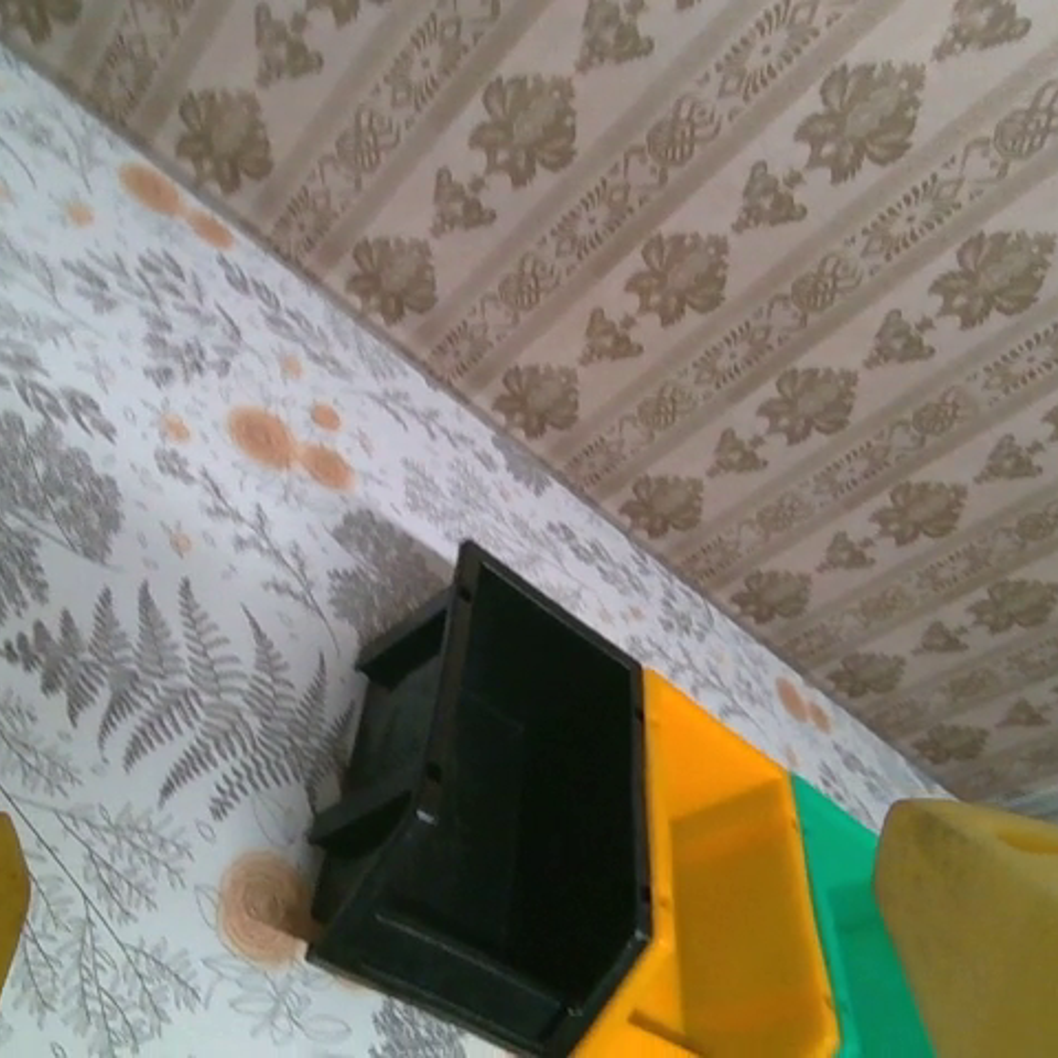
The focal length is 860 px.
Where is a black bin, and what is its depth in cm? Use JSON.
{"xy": [481, 893], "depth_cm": 39.1}
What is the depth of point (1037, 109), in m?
0.479
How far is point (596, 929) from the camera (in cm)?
34.8
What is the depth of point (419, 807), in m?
0.296
